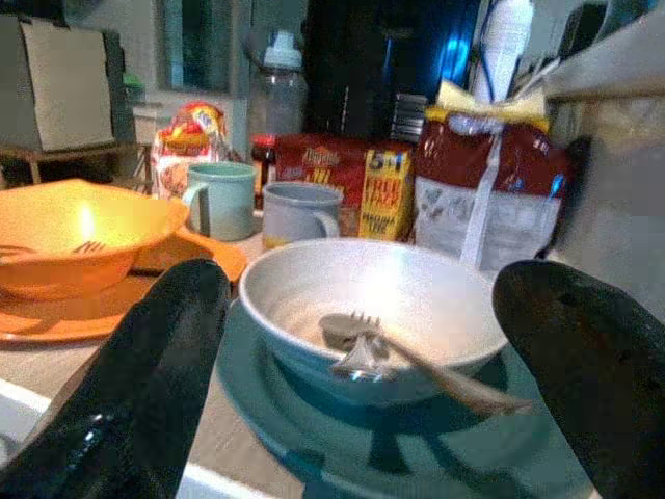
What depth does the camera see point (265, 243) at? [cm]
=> 42.2 cm.
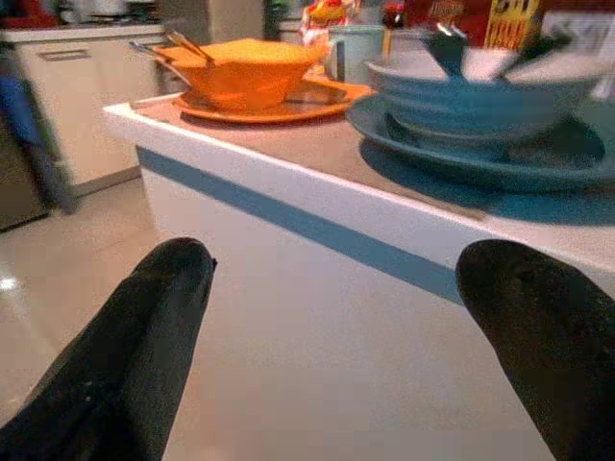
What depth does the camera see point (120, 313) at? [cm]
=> 6.6 cm.
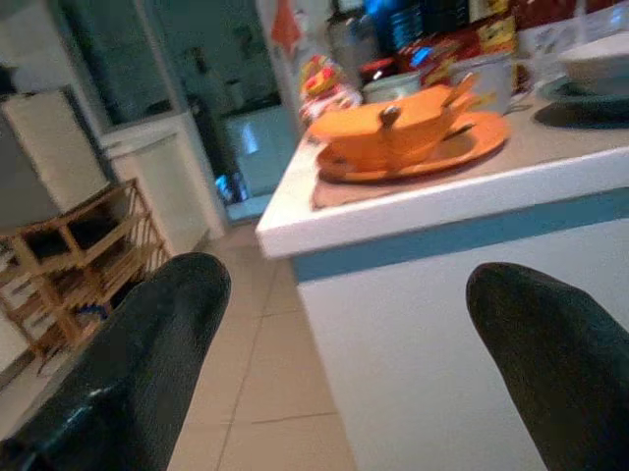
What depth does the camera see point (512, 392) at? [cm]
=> 8.8 cm.
